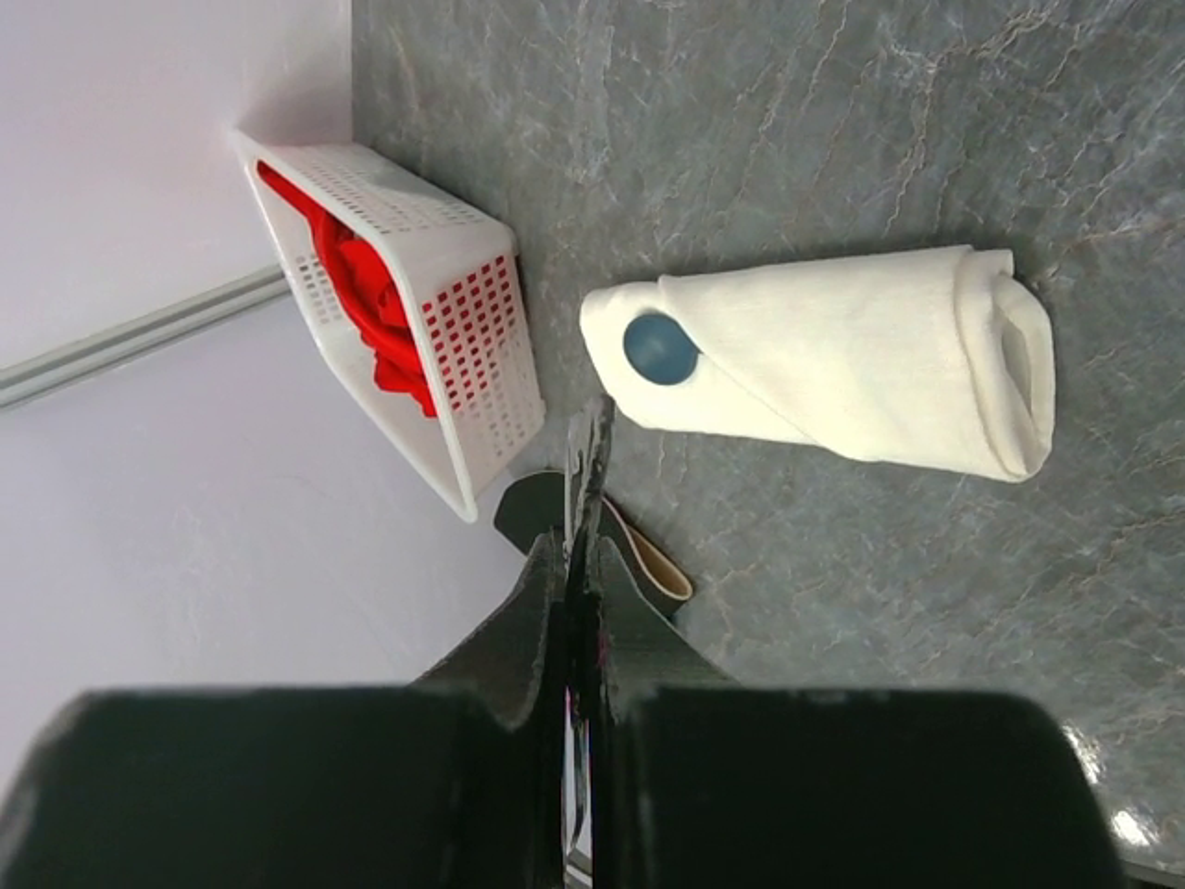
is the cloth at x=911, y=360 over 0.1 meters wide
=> no
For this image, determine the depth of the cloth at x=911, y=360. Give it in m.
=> 0.256 meters
